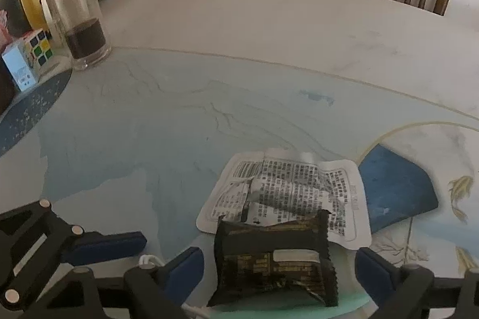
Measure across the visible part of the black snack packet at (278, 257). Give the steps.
Real size ≈ 6.3 cm
Edge pixels: (214, 257), (330, 258)
Size in the image = √((330 − 214)² + (258 − 257)²) = 116 px
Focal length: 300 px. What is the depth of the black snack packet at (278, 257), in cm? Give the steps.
Depth = focal length × real size ÷ size in the image = 300 × 6.3 ÷ 116 = 16.3 cm
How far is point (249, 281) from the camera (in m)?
0.148
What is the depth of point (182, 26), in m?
0.369
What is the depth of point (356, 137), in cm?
24.6
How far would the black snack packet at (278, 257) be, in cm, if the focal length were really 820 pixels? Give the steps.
Depth = focal length × real size ÷ size in the image = 820 × 6.3 ÷ 116 = 44.5 cm
